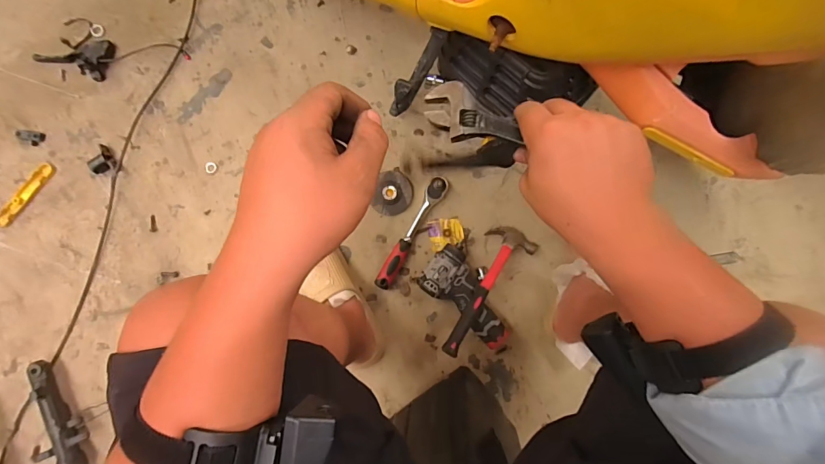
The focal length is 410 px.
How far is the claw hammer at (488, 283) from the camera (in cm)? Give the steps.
Opposite edges: (525, 236), (441, 348)
True span parallel to the image plane ≈ 27.2 cm
Span in pixels = √((525 − 441)² + (348 − 236)²) = 140 px
Depth = focal length × true span ÷ span in pixels = 410 × 27.2 ÷ 140 = 79.7 cm
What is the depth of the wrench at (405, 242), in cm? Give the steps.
Opposite edges: (444, 177), (380, 288)
True span parallel to the image plane ≈ 26.0 cm
Span in pixels = √((444 − 380)² + (288 − 177)²) = 128 px
Depth = focal length × true span ÷ span in pixels = 410 × 26.0 ÷ 128 = 83.3 cm
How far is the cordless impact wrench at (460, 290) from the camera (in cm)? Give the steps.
Opposite edges: (426, 265), (508, 336)
True span parallel to the image plane ≈ 21.6 cm
Span in pixels = √((508 − 426)² + (336 − 265)²) = 108 px
Depth = focal length × true span ÷ span in pixels = 410 × 21.6 ÷ 108 = 82.0 cm
